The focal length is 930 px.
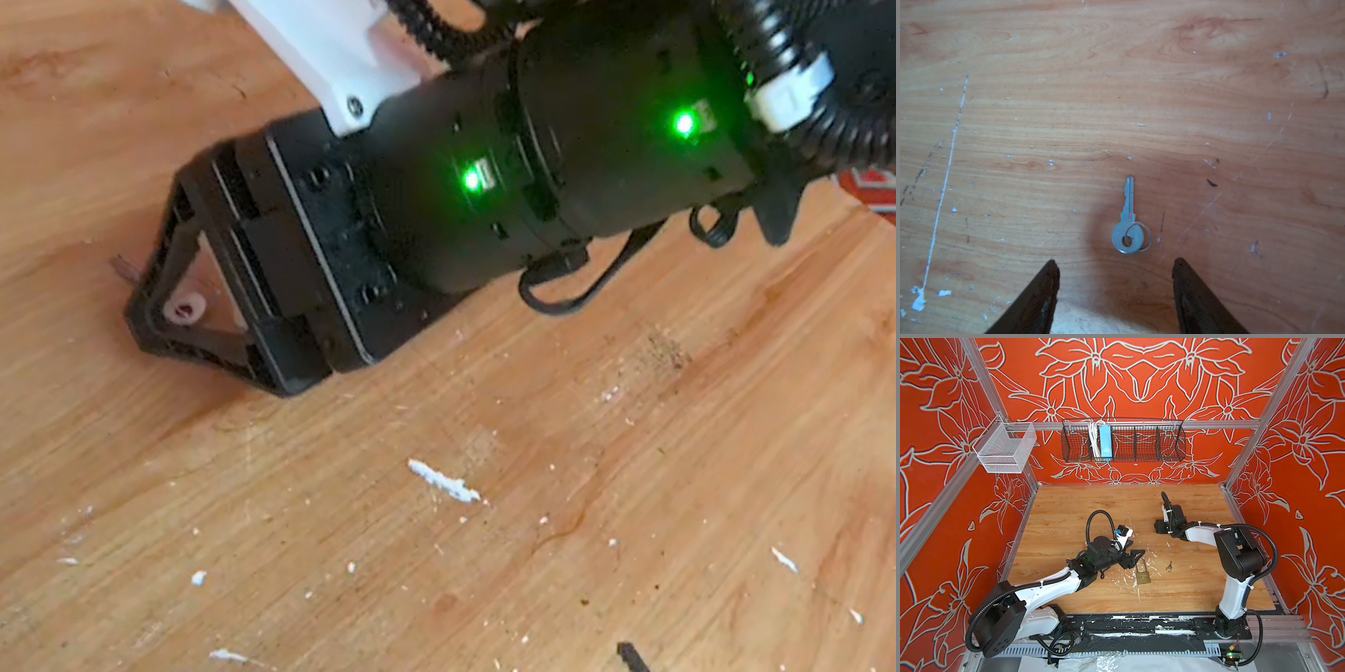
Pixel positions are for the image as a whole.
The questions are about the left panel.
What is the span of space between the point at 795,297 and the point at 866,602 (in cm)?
17.7

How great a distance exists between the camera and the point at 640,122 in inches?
8.63

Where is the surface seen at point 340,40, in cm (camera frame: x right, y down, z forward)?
(-2.9, -7.9, 27.7)

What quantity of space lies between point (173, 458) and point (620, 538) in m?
0.16

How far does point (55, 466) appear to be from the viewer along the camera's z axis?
309 mm

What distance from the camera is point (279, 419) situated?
1.133 ft

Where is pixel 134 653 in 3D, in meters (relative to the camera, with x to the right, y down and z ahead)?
(-0.088, 0.085, 0.275)

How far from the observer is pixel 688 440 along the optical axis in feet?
1.28

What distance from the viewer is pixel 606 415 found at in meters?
0.39

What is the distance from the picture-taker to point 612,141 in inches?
8.82

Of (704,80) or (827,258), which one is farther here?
(827,258)

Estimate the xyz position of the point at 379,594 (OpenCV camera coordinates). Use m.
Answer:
(-0.020, 0.079, 0.306)

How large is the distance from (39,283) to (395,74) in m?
0.16

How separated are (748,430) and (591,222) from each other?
0.20 m

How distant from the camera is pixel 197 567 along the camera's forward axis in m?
0.30

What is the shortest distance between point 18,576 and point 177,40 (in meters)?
0.29

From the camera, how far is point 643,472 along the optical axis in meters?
0.37

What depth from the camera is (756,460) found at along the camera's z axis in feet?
1.29

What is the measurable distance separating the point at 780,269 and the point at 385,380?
250 mm
